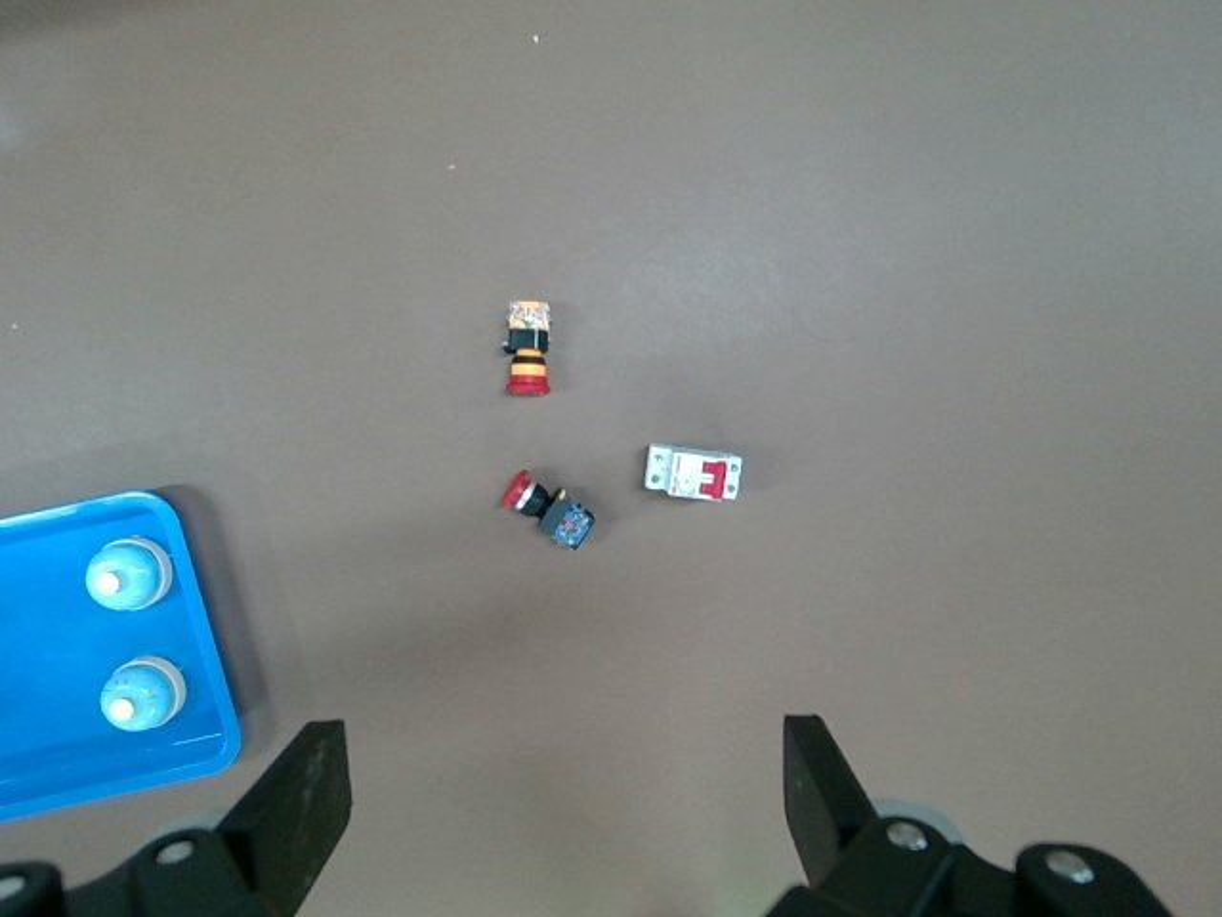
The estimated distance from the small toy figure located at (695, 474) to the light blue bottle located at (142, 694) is 50.8 cm.
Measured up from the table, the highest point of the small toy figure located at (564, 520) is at 3.2 cm.
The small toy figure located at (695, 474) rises 6.6 cm from the table.
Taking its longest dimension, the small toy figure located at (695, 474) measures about 7.9 cm.
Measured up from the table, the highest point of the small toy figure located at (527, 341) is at 2.7 cm.
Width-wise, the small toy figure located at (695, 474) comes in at 3.9 cm.
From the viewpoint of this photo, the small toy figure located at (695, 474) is 59.8 cm away.
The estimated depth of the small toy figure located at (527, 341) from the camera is 61.9 cm.
